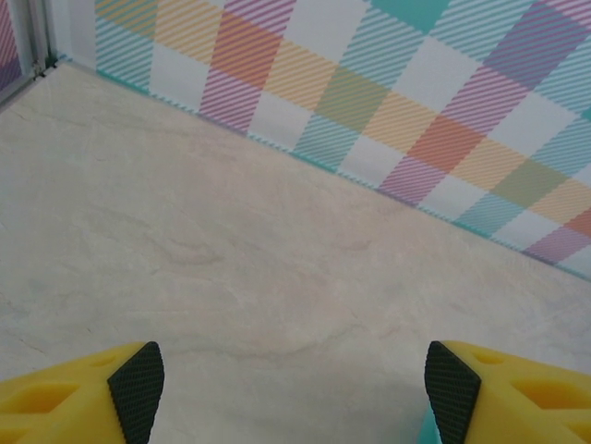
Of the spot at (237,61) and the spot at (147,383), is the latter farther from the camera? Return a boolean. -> false
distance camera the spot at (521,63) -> 0.487 m
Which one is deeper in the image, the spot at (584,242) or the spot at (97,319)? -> the spot at (584,242)
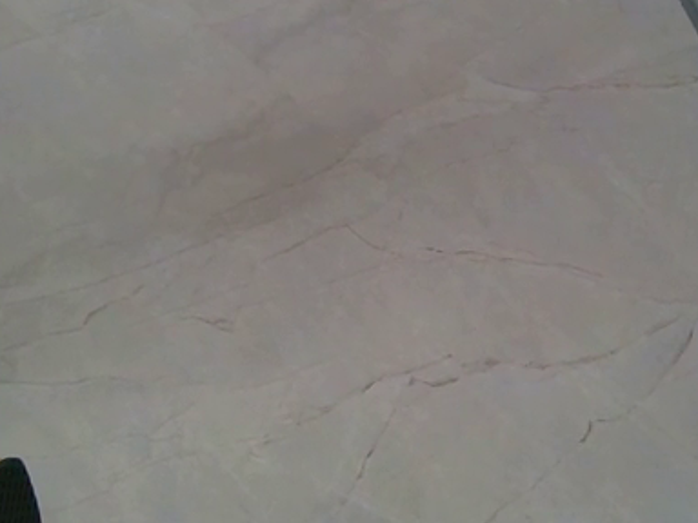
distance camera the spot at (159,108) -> 0.313 m
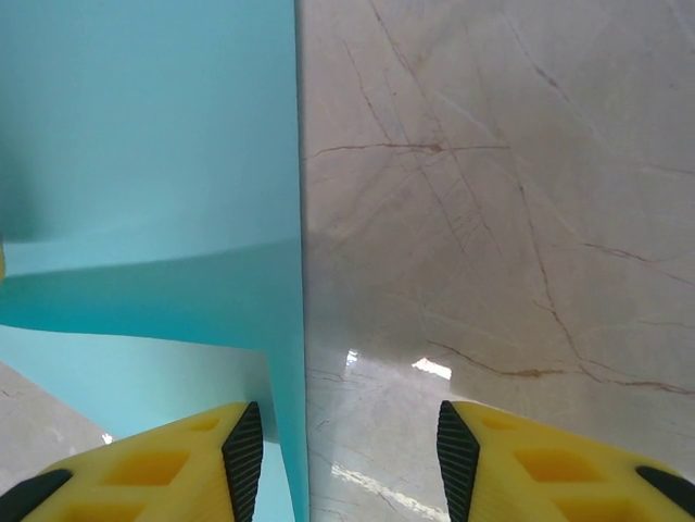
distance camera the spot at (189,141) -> 0.107 m
